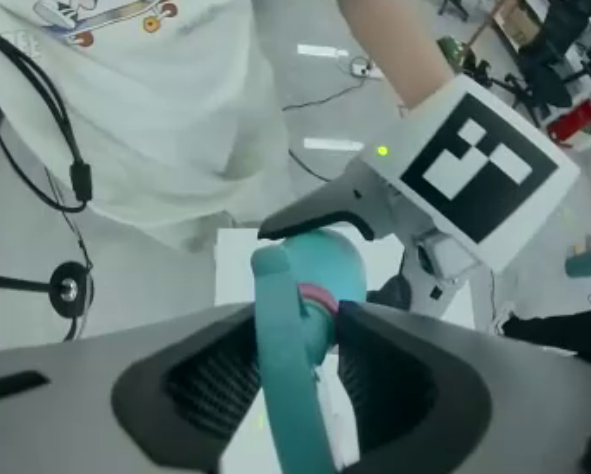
* **more distant of the spot at pixel (215,386) / the spot at pixel (277,68):** The spot at pixel (277,68).
* **viewer distance to the spot at pixel (292,89):** 157 cm.
* **straight-line distance the spot at pixel (481,14) to the spot at pixel (215,386):** 399 cm.
* **lens-to-spot at pixel (481,14) distance:** 199 cm.
* **measured depth of the spot at pixel (190,160):** 31 cm.
